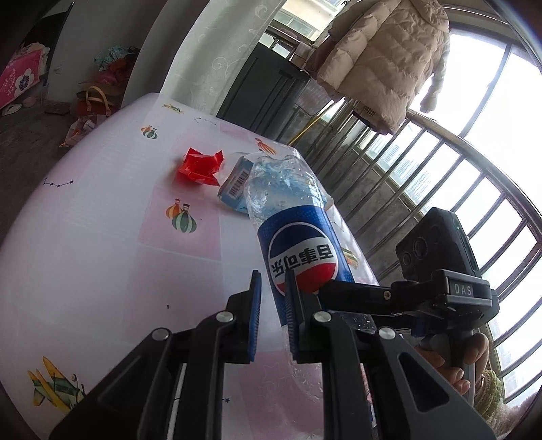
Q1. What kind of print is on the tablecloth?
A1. small colourful motifs on a pale background

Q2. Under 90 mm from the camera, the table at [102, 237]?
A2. no

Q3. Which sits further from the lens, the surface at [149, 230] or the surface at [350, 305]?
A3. the surface at [149, 230]

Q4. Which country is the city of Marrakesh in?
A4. Morocco

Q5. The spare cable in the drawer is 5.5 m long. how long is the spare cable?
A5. 5.5 m

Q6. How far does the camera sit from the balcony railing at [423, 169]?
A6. 854 mm

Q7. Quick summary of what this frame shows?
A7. A black gripper is at a clear plastic bottle with a blue and red label on a pale tablecloth, with a railing and a hanging beige jacket behind.

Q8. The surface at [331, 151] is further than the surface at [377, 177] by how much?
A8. 450 mm

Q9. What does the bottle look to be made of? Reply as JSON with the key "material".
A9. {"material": "clear plastic"}

